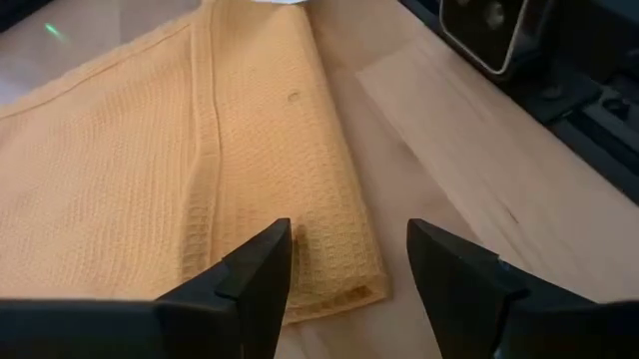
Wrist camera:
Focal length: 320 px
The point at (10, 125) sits 256 millimeters from the camera.
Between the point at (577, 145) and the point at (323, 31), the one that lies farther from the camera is the point at (323, 31).
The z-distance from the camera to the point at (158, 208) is 161 millimeters.
